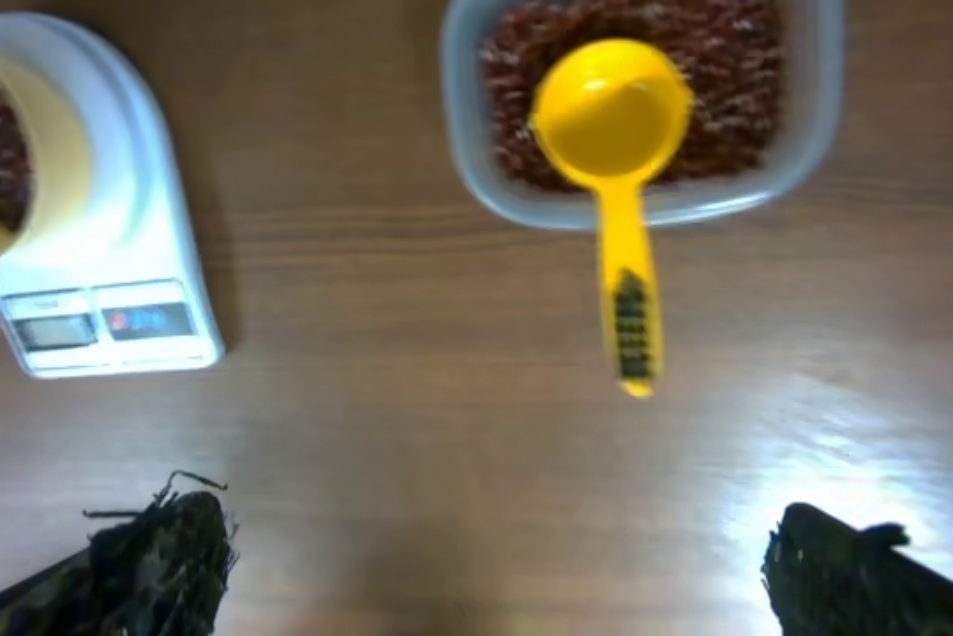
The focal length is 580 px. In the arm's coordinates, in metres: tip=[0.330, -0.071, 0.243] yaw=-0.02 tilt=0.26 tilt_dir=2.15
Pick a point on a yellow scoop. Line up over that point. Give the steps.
Yellow scoop: pixel (613, 103)
Where the gripper would land: (570, 285)
Error right in the image ≈ 0.019 m
Error up in the image ≈ 0.093 m
Image right, in the arm's axes = (cos(yaw), sin(yaw)) = (cos(-0.02), sin(-0.02)) = (1.000, -0.020)
Image up, in the arm's axes = (-sin(yaw), cos(yaw)) = (0.020, 1.000)
Move = error right × image right + error up × image up = 0.019 × (1.000, -0.020) + 0.093 × (0.020, 1.000) = (0.021, 0.093) m
Goal = tip + move = (0.330, -0.071) + (0.021, 0.093) = (0.351, 0.022) m
Distance to move = √(0.021² + 0.093²) = 0.095 m
Lined up to begin with (within 0.02 m)? 0.095 ≥ 0.02, so no
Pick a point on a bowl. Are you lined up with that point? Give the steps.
Bowl: pixel (689, 202)
Where the gripper would land: (570, 285)
Error right in the image ≈ 0.054 m
Error up in the image ≈ 0.050 m
Image right, in the arm's axes = (cos(yaw), sin(yaw)) = (cos(-0.02), sin(-0.02)) = (1.000, -0.020)
Image up, in the arm's axes = (-sin(yaw), cos(yaw)) = (0.020, 1.000)
Move = error right × image right + error up × image up = 0.054 × (1.000, -0.020) + 0.050 × (0.020, 1.000) = (0.055, 0.049) m
Goal = tip + move = (0.330, -0.071) + (0.055, 0.049) = (0.385, -0.022) m
Distance to move = √(0.055² + 0.049²) = 0.074 m
Lined up (within 0.02 m)? 0.074 ≥ 0.02, so no
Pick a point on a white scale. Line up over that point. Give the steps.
White scale: pixel (96, 292)
Where the gripper would land: (570, 285)
Error right in the image ≈ -0.307 m
Error up in the image ≈ -0.011 m
Image right, in the arm's axes = (cos(yaw), sin(yaw)) = (cos(-0.02), sin(-0.02)) = (1.000, -0.020)
Image up, in the arm's axes = (-sin(yaw), cos(yaw)) = (0.020, 1.000)
Move = error right × image right + error up × image up = -0.307 × (1.000, -0.020) + (-0.011) × (0.020, 1.000) = (-0.307, -0.005) m
Goal = tip + move = (0.330, -0.071) + (-0.307, -0.005) = (0.023, -0.076) m
Distance to move = √((-0.307)² + (-0.005)²) = 0.307 m
Lined up to begin with (within 0.02 m)? 0.307 ≥ 0.02, so no
